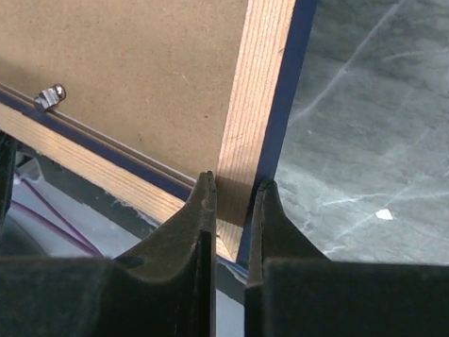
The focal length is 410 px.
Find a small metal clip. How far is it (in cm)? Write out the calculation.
Pixel: (51, 96)
Edge pixels: (35, 105), (64, 90)
Span in pixels = √((64 − 35)² + (105 − 90)²) = 33 px
Physical span ≈ 1.6 cm
Depth = focal length × physical span ÷ span in pixels = 410 × 1.6 ÷ 33 = 19.9 cm
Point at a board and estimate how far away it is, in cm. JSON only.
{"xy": [125, 5], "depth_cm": 16.3}
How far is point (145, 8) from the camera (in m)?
0.159
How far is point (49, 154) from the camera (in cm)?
18.9
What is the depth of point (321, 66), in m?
0.220
